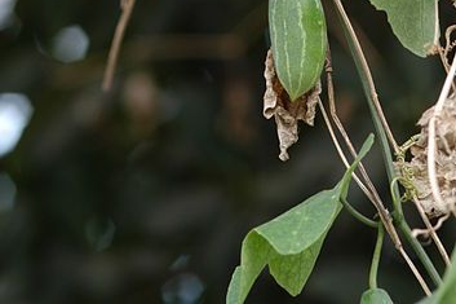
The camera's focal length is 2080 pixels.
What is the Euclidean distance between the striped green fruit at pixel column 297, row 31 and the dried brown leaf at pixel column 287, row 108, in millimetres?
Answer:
37 mm or so.
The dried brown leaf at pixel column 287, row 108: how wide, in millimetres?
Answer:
Just about 21 mm.
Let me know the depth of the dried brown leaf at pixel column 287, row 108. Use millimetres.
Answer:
The camera is 804 mm from the dried brown leaf at pixel column 287, row 108.
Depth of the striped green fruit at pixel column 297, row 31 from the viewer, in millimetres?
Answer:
Around 783 mm.
